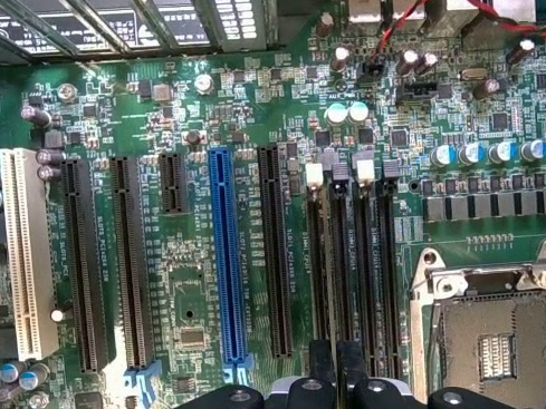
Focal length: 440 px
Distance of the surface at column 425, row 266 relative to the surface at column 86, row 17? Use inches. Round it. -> Roughly 7 in.
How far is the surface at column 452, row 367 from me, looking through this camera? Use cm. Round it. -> Roughly 19 cm.
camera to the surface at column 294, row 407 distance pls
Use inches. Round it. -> Roughly 4 in.
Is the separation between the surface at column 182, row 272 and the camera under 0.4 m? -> Yes.
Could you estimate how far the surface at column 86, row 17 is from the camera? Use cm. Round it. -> Roughly 16 cm.
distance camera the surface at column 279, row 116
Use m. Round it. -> Roughly 0.20 m.
